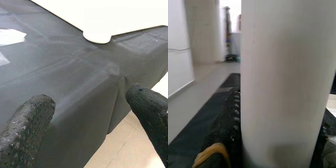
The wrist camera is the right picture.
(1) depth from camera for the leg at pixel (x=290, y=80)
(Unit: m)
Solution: Approximately 0.050 meters
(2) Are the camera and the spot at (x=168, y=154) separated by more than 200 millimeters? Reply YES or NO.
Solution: YES
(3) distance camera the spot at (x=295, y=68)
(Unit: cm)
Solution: Approximately 5.0 centimeters
